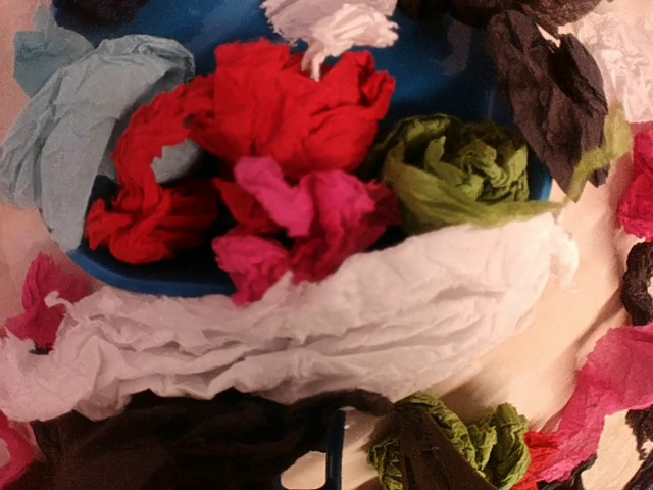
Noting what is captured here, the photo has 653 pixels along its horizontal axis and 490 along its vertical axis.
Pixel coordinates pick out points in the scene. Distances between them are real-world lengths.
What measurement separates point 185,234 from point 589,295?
13.4cm

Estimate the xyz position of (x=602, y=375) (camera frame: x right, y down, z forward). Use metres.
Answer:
(0.104, 0.049, 0.103)

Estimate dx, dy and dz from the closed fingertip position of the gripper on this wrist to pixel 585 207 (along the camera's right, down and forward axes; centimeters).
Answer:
(8.7, -6.4, 0.7)

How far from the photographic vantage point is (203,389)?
0.254 feet

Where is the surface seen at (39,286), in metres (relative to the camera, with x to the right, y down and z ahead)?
(-0.083, 0.012, 0.080)

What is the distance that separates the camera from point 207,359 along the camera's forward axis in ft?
0.256

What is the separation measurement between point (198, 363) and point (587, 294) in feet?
0.423

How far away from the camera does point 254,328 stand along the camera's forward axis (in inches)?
3.02

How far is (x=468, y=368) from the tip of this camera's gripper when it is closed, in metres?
0.046

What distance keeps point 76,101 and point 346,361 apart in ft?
0.307

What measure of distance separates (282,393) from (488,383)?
0.229 ft

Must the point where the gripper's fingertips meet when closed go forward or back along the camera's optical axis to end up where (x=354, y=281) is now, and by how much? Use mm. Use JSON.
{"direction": "back", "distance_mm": 21}

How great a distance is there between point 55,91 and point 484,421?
16.5cm

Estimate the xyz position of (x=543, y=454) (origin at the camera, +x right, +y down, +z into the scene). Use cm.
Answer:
(8.5, 8.3, 10.8)

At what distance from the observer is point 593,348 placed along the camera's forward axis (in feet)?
0.368

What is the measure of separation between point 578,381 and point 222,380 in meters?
0.133

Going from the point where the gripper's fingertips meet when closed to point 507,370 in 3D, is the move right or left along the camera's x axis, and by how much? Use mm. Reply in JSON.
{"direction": "right", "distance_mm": 59}

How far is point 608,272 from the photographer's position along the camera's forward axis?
0.353 ft

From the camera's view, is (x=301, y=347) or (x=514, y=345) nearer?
(x=301, y=347)

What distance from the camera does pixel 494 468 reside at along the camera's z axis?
9.6 cm

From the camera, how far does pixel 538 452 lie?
0.107m

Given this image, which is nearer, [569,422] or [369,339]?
[369,339]

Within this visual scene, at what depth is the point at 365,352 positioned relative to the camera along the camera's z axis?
0.080 m

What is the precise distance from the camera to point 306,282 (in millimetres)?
74

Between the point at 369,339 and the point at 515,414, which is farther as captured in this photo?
the point at 515,414
